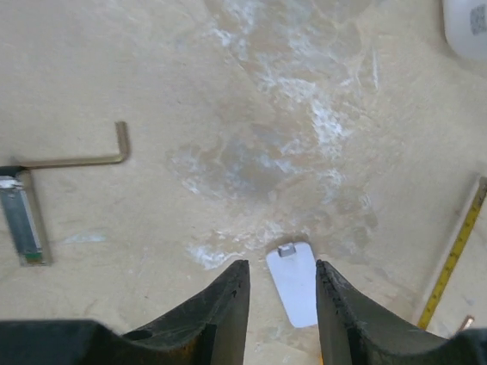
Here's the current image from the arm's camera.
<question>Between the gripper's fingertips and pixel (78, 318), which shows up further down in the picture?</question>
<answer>Pixel (78, 318)</answer>
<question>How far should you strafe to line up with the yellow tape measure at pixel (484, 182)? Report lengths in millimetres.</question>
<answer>Right: 118 millimetres</answer>
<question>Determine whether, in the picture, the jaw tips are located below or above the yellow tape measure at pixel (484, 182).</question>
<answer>Below</answer>
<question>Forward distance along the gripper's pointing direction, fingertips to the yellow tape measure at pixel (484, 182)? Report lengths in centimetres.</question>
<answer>Approximately 7.6 centimetres</answer>
